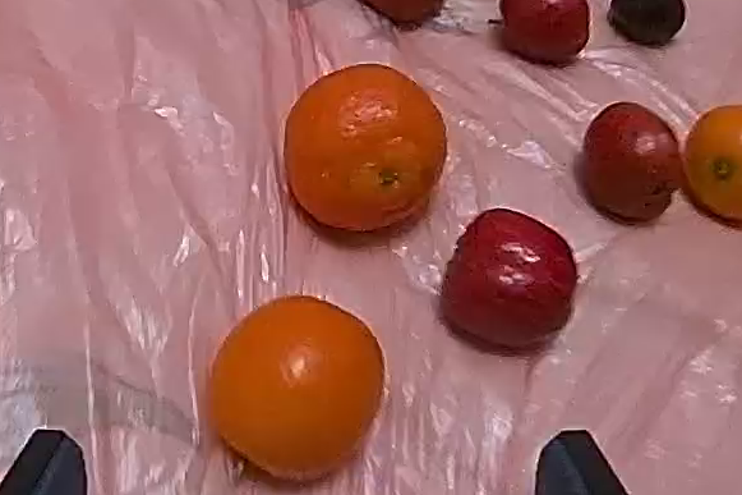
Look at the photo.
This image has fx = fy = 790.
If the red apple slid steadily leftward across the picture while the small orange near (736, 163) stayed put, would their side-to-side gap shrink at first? No
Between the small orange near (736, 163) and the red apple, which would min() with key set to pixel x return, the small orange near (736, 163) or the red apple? The red apple
